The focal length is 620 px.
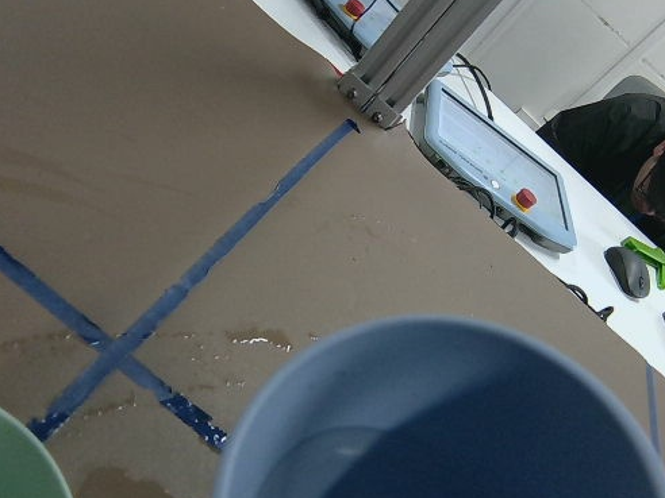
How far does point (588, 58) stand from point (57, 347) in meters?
2.345

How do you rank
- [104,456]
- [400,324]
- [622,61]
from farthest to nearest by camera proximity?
1. [622,61]
2. [104,456]
3. [400,324]

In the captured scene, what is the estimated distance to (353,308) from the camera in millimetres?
422

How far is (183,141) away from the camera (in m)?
0.422

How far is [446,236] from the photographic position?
558 mm

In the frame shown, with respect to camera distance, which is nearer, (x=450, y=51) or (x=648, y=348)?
(x=450, y=51)

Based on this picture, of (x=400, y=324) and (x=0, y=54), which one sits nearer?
(x=400, y=324)

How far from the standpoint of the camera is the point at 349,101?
0.594 m

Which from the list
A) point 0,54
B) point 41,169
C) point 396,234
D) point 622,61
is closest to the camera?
point 41,169

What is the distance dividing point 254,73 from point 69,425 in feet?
1.136

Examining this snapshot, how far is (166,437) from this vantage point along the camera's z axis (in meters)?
0.290

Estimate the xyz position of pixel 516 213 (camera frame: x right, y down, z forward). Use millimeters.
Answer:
(260, -50, 869)

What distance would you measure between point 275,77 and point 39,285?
312mm

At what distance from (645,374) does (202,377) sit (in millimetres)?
501

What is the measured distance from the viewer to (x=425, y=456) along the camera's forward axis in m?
0.178

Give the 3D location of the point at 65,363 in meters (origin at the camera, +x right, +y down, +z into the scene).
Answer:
(-0.117, 0.050, 0.283)

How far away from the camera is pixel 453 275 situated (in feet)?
1.718

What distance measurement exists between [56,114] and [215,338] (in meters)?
0.162

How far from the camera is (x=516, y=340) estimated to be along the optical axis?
0.159 meters

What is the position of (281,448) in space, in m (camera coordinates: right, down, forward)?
(-0.012, 0.050, 0.158)

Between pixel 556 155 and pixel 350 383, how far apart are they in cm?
119.3

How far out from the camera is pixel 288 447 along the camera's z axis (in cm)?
16.0

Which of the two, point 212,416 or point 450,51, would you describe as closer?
point 212,416
